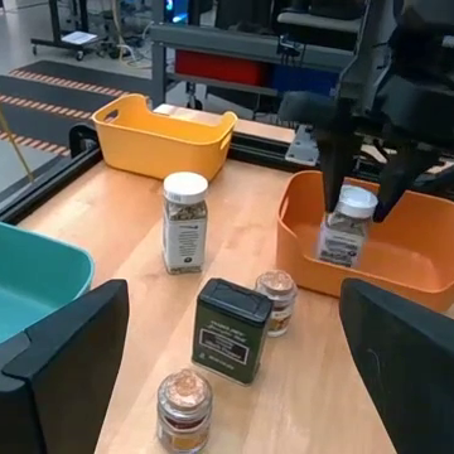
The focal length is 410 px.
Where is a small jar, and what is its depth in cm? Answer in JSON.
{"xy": [184, 390], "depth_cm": 28.6}
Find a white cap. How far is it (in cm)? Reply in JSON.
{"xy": [184, 183], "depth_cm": 41.3}
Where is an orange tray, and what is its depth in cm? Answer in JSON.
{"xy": [423, 257], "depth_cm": 49.5}
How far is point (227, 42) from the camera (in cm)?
194.8
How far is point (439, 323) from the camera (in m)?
0.076
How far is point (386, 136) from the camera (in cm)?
37.7
